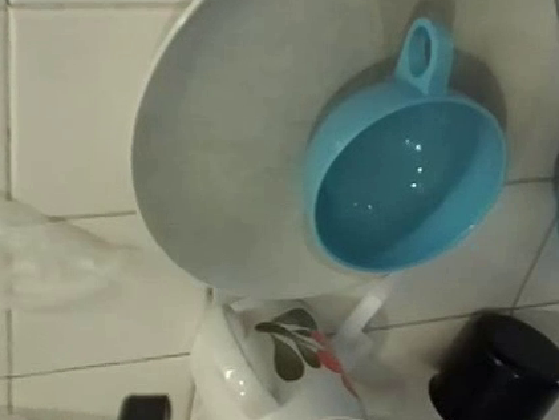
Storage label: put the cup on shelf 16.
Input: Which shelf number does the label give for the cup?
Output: The label says the cup goes on shelf 16.
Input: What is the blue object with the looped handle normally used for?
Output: Holding or scooping food or liquid
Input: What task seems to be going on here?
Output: Kitchenware seems to be being arranged or put away on a tiled surface.
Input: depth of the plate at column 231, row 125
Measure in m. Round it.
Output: 0.48 meters
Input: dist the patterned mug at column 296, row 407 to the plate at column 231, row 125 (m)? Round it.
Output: 0.15 meters
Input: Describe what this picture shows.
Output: A blue cup-like bowl with a looped handle sits on a large pale round plate, near a white piece decorated with leaves and red shapes and a black object, on a tiled surface.
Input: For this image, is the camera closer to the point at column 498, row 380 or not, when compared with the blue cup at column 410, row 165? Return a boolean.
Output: false
